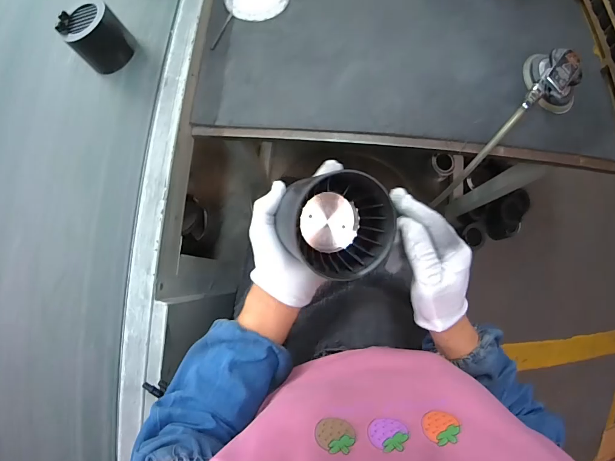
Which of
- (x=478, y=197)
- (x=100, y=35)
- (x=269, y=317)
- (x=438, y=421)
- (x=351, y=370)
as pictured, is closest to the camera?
(x=438, y=421)

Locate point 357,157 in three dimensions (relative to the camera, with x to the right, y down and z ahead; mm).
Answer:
(181, -255, 1314)

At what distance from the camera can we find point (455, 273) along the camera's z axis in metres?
0.309

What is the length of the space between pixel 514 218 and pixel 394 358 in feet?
2.886

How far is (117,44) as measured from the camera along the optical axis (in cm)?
46.3

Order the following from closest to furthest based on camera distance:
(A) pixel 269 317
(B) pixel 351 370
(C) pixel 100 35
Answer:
1. (B) pixel 351 370
2. (A) pixel 269 317
3. (C) pixel 100 35

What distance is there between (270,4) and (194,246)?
767 mm

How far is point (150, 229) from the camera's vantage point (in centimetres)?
47.6

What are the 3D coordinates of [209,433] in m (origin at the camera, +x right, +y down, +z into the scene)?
(-0.085, 0.201, 0.318)

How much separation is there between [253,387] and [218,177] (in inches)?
38.25

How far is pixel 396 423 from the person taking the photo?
242 mm

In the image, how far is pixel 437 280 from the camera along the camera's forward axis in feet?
1.010

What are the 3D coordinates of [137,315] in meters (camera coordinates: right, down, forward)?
(-0.225, 0.121, 0.460)

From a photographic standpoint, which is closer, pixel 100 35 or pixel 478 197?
pixel 100 35

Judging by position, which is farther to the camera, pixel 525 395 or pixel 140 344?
pixel 140 344

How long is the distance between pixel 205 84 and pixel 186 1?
0.161 m

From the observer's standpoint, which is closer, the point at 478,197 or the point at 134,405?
the point at 134,405

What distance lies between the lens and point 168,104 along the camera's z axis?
49.7 centimetres

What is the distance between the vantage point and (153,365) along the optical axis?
454mm

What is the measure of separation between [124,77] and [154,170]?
7.42 inches

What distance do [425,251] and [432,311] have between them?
0.178 feet

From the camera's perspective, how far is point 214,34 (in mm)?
558

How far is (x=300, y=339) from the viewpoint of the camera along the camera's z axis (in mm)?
428
